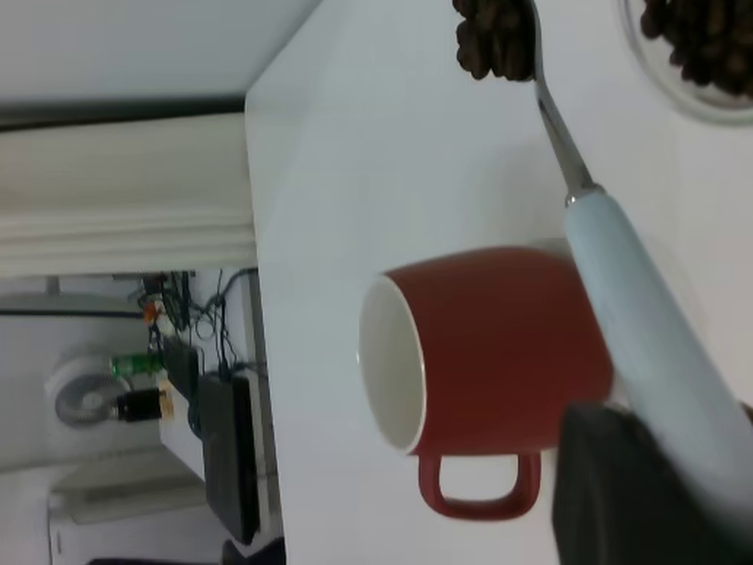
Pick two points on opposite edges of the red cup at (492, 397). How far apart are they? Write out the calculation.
Physical span ≈ 12.4 cm
Edge pixels: (457, 255), (522, 512)
Span in pixels = √((522 − 457)² + (512 − 255)²) = 265 px
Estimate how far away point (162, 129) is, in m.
0.94
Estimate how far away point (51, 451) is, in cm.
286.5
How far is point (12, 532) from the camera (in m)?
2.82
